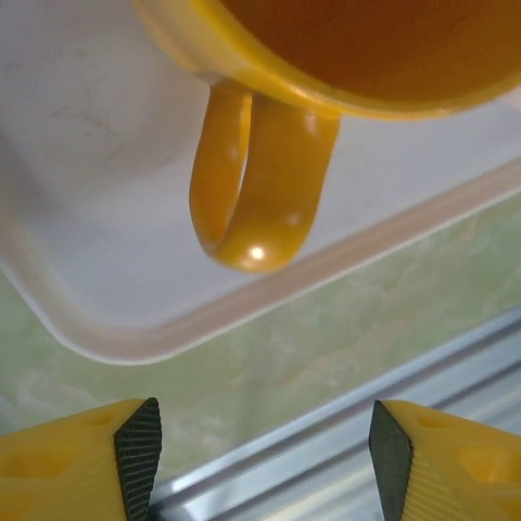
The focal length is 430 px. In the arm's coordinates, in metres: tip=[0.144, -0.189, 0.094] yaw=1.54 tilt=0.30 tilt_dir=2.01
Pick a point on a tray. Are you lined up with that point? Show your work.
Tray: pixel (55, 124)
Spot straight below the gripper: (211, 265)
Error right in the picture ≈ -0.048 m
Error up in the picture ≈ 0.053 m
Picture right, in the arm's axes = (cos(yaw), sin(yaw)) = (cos(1.54), sin(1.54)) = (0.031, 1.000)
Picture up, in the arm's axes = (-sin(yaw), cos(yaw)) = (-1.000, 0.031)
Move = error right × picture right + error up × picture up = -0.048 × (0.031, 1.000) + 0.053 × (-1.000, 0.031) = (-0.054, -0.046) m
New position = tip + move = (0.144, -0.189) + (-0.054, -0.046) = (0.090, -0.235) m
Length of the move = √((-0.054)² + (-0.046)²) = 0.071 m
Lined up (within 0.02 m)? 0.071 ≥ 0.02, so no
